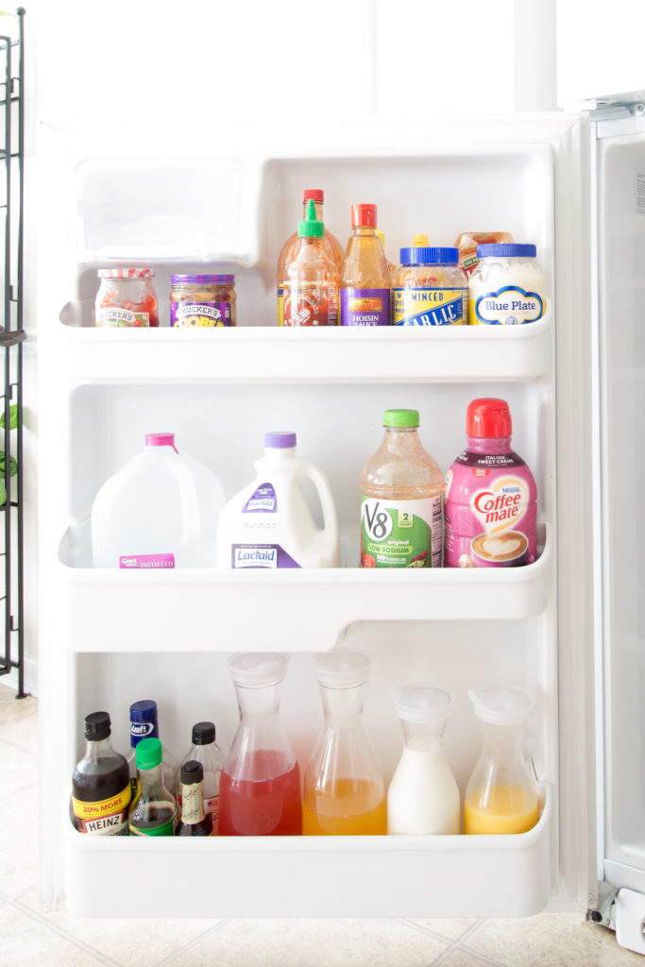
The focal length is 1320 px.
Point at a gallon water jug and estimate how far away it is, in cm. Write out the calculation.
Pixel: (158, 512)
Edge pixels: (94, 567), (207, 467)
Apparent size = sqrt((207 - 94)^2 + (567 - 467)^2) = 151 px
Real size ≈ 18.7 cm
Depth = focal length * real size / apparent size = 1320 * 18.7 / 151 = 163.5 cm
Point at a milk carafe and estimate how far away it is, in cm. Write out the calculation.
Pixel: (422, 766)
Edge pixels: (420, 685), (425, 834)
Apparent size = sqrt((425 - 420)^2 + (834 - 685)^2) = 149 px
Real size ≈ 18.0 cm
Depth = focal length * real size / apparent size = 1320 * 18.0 / 149 = 159.5 cm
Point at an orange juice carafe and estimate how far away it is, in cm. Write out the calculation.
Pixel: (344, 756)
Edge pixels: (341, 652), (346, 834)
Apparent size = sqrt((346 - 341)^2 + (834 - 652)^2) = 182 px
Real size ≈ 22.4 cm
Depth = focal length * real size / apparent size = 1320 * 22.4 / 182 = 162.5 cm
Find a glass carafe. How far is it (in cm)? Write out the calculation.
Pixel: (260, 755)
Edge pixels: (258, 654), (260, 835)
Apparent size = sqrt((260 - 258)^2 + (835 - 654)^2) = 181 px
Real size ≈ 22.1 cm
Depth = focal length * real size / apparent size = 1320 * 22.1 / 181 = 161.2 cm
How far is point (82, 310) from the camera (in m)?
1.65
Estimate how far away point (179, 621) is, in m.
1.54
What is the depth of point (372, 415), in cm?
166.5
